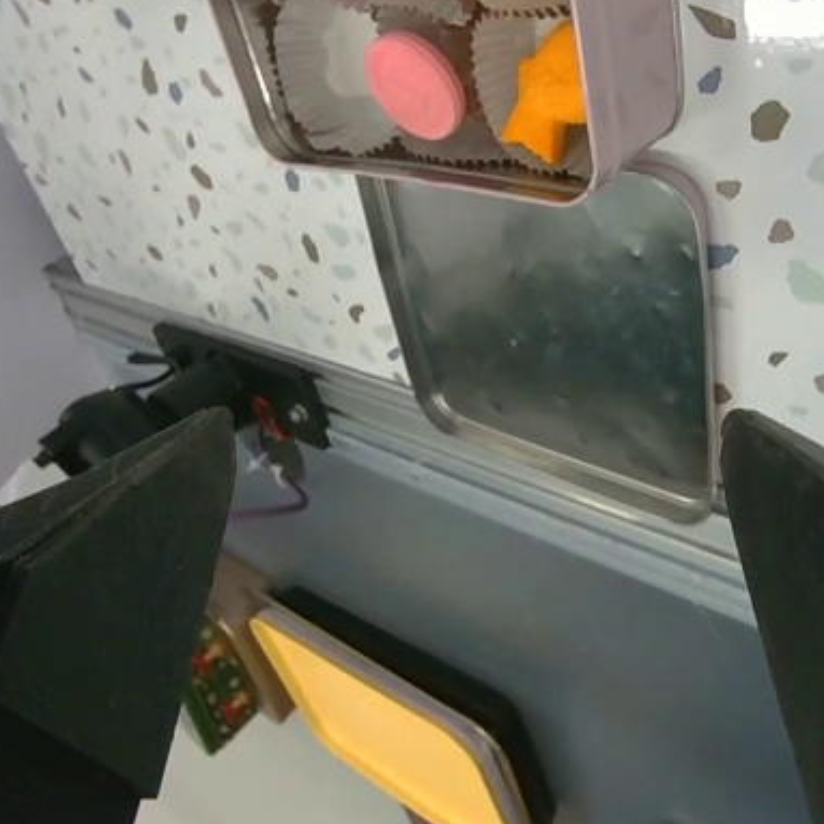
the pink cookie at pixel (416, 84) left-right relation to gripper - Left
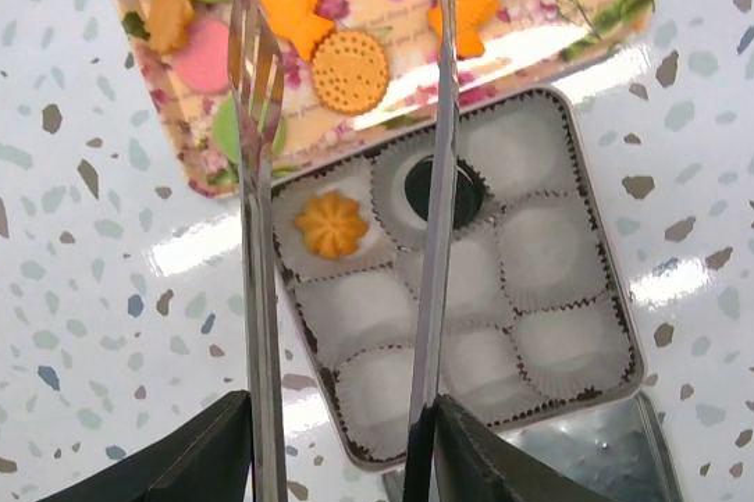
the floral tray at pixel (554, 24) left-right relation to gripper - Right
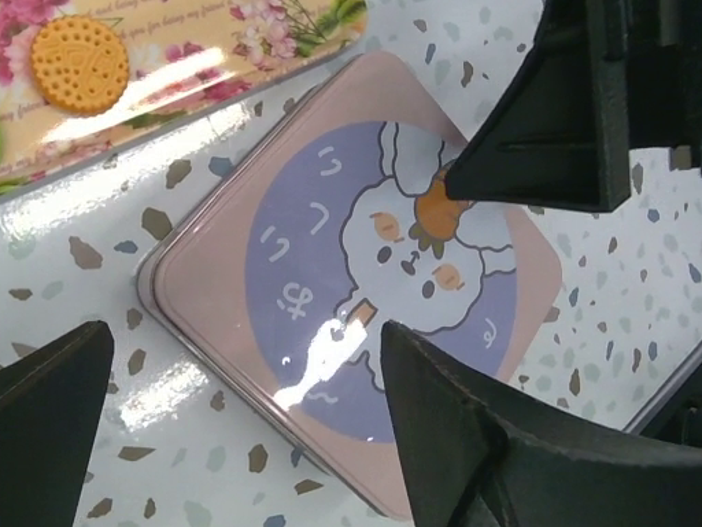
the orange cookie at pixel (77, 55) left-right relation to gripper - Left
